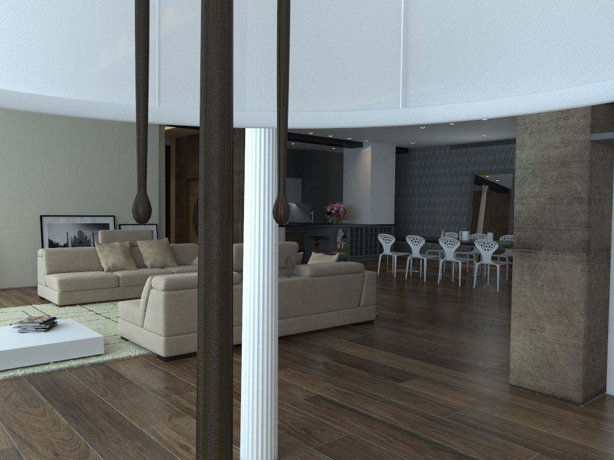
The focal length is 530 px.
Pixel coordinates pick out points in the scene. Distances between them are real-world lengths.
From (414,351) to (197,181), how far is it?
28.5 ft

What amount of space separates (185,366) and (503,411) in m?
2.40

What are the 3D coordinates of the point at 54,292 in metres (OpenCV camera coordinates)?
(-3.17, 0.79, 6.69)

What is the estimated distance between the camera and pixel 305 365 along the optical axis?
171 inches

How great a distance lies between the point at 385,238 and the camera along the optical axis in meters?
10.3

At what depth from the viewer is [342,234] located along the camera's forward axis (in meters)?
12.9

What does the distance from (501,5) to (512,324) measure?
145 inches

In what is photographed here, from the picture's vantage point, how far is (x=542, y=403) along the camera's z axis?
139 inches

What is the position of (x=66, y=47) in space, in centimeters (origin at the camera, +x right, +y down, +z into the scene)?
(-24, -18, 54)

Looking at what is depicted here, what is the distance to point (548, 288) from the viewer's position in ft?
12.0

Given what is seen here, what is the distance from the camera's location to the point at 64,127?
863cm

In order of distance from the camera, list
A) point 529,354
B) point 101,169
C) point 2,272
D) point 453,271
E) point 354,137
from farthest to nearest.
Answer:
point 354,137 → point 453,271 → point 101,169 → point 2,272 → point 529,354

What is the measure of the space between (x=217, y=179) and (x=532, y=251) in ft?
12.6

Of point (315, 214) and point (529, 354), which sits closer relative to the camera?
point (529, 354)

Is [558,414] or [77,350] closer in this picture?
[558,414]

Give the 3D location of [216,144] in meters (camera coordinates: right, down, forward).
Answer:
(-0.04, -0.04, 0.25)

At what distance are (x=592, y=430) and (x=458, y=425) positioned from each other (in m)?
0.77

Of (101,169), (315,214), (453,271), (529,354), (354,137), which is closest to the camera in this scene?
(529,354)

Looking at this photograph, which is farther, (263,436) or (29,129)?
(29,129)

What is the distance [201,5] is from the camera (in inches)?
10.0

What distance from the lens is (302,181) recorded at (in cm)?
1539

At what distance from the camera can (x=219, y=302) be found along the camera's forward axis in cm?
25

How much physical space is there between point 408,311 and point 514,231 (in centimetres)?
308
